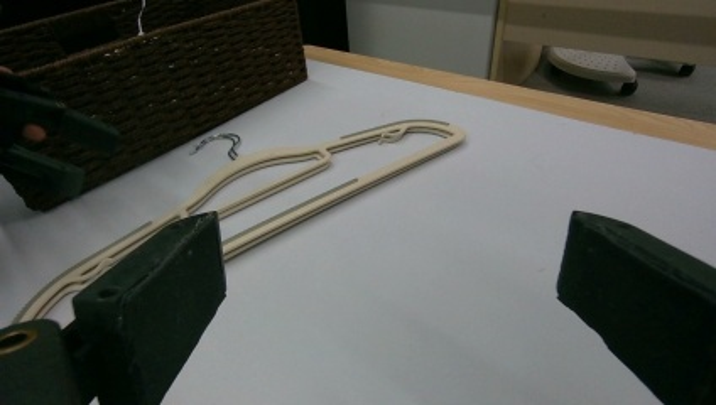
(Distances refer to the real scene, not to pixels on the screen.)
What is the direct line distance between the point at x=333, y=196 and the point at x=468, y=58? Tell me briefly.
About 1379 millimetres.
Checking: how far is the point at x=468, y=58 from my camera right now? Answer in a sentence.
It's roughly 1490 millimetres from the lens.
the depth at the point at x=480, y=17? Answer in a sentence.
The point at x=480, y=17 sits about 1375 millimetres away.
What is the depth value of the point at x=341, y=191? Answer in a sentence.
That's 337 millimetres.
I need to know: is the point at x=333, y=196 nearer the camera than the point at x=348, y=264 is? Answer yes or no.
No.
